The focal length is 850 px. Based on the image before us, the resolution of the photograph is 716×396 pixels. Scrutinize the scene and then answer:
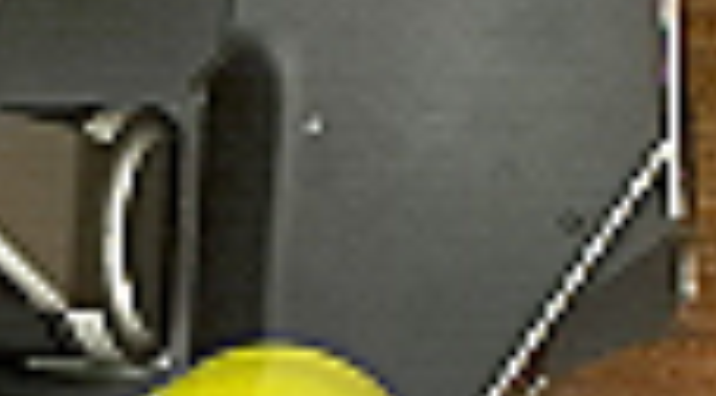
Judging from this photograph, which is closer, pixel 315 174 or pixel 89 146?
pixel 89 146

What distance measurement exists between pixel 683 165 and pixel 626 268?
56mm

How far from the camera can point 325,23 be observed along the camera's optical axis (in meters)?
0.453

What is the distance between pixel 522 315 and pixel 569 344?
0.065 m

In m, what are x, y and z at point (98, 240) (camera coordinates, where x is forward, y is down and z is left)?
(0.357, 0.018, 0.110)

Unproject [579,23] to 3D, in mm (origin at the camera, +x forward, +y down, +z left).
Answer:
(428, -87, -110)

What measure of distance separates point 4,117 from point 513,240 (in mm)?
232

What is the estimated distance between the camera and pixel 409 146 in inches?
16.85

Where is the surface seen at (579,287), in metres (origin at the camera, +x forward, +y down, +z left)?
(0.403, 0.042, -0.103)

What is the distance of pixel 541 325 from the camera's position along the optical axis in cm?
39.6

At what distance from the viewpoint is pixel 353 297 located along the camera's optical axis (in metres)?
0.414

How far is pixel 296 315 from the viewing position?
41.5 cm

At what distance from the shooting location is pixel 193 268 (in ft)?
1.293

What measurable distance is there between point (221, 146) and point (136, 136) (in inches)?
2.00

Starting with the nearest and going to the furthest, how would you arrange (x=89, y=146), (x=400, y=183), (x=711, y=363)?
(x=89, y=146)
(x=400, y=183)
(x=711, y=363)

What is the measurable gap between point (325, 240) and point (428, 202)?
5.4cm

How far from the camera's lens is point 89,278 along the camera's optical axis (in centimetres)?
35.3

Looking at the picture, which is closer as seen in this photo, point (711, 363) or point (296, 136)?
point (296, 136)

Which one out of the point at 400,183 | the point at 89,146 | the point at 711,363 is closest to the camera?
the point at 89,146

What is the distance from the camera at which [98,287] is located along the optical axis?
35.7cm

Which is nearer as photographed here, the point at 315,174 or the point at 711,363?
the point at 315,174

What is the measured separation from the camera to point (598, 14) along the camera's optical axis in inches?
16.84
